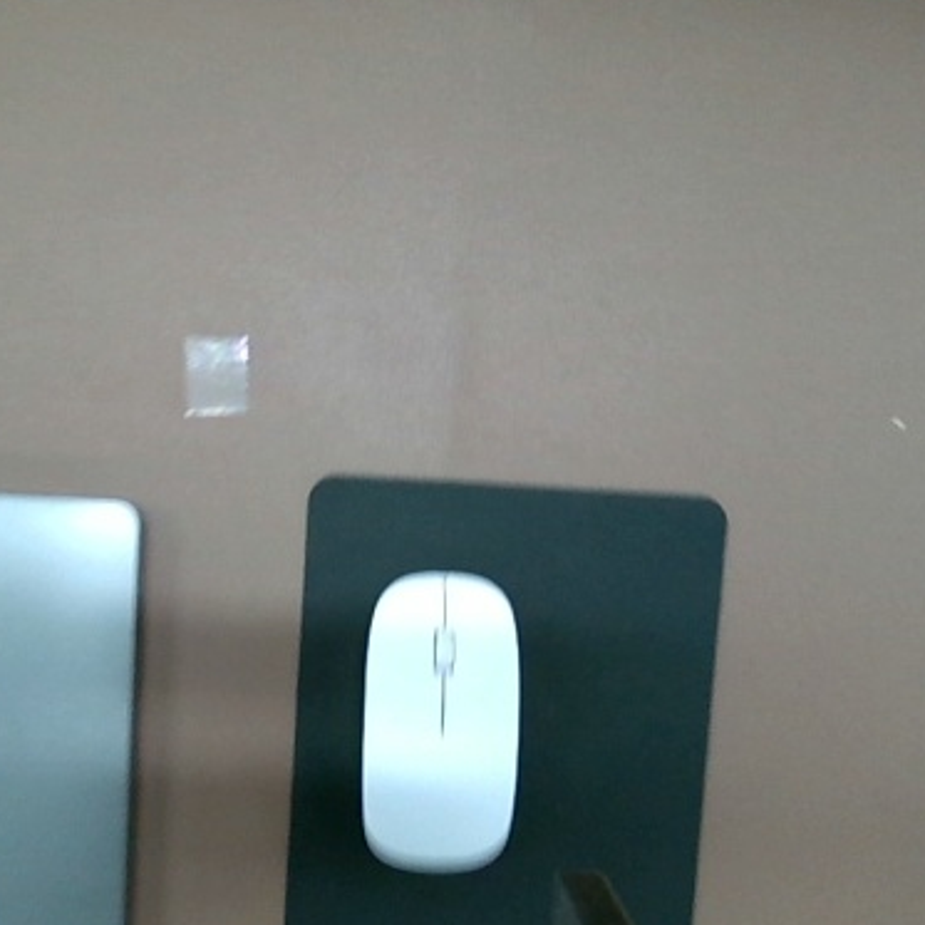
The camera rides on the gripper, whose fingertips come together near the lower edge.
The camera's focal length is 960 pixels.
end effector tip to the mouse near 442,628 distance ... 21.4 cm
